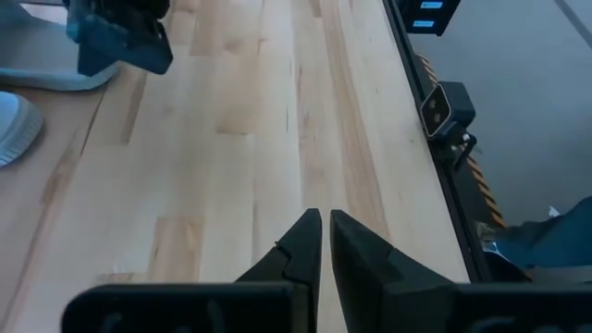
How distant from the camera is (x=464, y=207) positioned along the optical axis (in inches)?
11.34

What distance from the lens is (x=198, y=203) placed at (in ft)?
0.920

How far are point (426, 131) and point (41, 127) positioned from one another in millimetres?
410

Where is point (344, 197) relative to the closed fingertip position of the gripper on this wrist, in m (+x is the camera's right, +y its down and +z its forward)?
(0.034, 0.008, 0.182)

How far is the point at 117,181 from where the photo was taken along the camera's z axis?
0.287 meters

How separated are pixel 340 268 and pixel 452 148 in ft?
0.907

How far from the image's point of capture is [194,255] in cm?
25.7

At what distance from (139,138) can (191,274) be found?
0.514ft

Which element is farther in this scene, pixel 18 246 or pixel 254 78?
pixel 254 78

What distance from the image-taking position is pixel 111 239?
26.0cm

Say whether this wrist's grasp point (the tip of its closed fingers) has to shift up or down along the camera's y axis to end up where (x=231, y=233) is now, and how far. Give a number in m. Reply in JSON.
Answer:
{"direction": "down", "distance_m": 0.038}

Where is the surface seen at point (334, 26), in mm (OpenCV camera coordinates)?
(50, -201, 419)

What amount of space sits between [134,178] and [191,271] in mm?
110

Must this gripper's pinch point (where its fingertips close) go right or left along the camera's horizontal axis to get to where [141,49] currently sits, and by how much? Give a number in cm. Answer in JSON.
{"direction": "left", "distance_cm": 10.5}

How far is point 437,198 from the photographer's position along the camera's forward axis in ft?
0.971

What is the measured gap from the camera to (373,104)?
0.352 meters

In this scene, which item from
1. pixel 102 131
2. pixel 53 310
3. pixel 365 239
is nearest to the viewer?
pixel 365 239

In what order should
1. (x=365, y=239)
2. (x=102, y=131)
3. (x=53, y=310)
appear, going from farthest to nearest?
(x=102, y=131) → (x=53, y=310) → (x=365, y=239)

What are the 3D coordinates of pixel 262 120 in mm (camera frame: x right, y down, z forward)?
(-40, -54, 332)

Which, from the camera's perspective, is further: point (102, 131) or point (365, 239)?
point (102, 131)

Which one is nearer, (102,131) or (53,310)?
(53,310)

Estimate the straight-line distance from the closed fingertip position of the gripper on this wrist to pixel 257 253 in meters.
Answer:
0.167

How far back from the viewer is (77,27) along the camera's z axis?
0.524 feet

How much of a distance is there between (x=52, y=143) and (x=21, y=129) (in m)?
0.028

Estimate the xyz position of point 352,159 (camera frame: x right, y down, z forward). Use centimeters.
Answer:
(5.6, -1.0, 31.3)

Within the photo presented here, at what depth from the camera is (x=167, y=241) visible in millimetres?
261

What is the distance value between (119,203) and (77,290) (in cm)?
7.7
